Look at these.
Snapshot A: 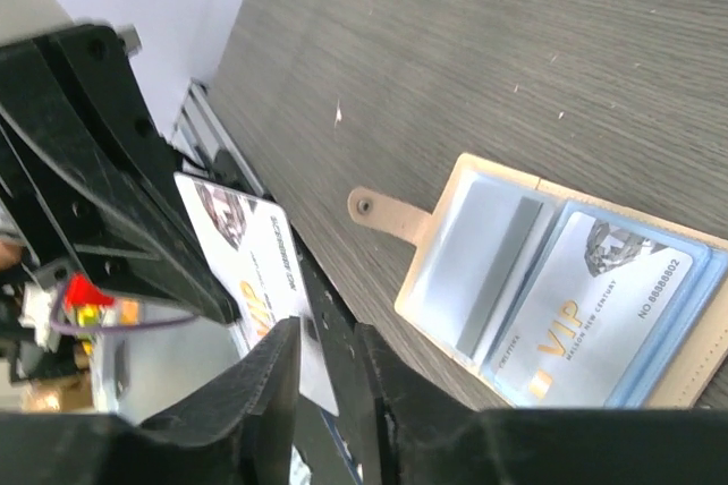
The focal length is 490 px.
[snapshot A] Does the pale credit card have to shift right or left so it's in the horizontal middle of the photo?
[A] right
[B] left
B
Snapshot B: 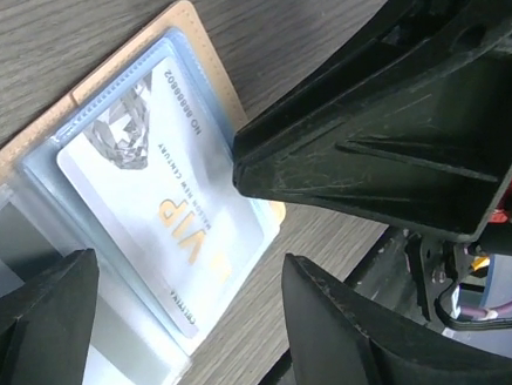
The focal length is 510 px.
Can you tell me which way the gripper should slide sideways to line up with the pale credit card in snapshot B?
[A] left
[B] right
A
